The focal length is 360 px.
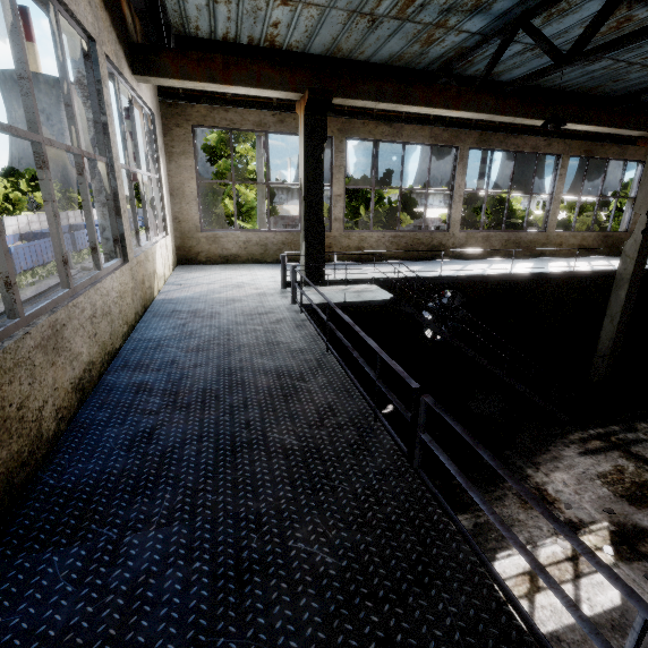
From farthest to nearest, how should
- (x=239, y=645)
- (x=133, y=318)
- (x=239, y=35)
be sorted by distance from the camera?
(x=239, y=35) > (x=133, y=318) > (x=239, y=645)

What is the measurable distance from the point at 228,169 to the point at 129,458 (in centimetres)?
2513

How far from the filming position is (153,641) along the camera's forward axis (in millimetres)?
1603

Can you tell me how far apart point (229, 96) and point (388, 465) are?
9.76m

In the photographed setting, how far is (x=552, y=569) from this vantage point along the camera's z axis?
240 inches

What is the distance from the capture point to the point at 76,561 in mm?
1954

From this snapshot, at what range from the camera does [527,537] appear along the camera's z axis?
6684 mm

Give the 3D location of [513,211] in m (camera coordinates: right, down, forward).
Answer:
(15.40, -9.14, 28.63)

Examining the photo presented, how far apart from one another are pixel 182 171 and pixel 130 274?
5.38 meters

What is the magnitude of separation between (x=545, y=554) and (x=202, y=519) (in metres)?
6.90

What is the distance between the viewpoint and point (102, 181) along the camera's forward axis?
4.84 meters

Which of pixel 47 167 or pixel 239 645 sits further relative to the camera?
pixel 47 167

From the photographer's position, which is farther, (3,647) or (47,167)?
(47,167)

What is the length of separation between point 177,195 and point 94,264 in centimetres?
612

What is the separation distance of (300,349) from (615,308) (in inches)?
452

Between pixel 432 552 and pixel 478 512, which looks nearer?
pixel 432 552

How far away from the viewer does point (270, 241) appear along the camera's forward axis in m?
10.6

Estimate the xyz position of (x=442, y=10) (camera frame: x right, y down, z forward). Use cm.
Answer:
(239, -631, 711)

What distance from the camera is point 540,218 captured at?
34834mm

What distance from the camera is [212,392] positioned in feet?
11.8

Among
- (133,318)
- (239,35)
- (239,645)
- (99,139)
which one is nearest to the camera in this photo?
(239,645)

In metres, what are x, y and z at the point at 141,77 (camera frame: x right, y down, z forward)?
(-3.13, -4.23, 6.28)

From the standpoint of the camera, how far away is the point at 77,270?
31790 mm
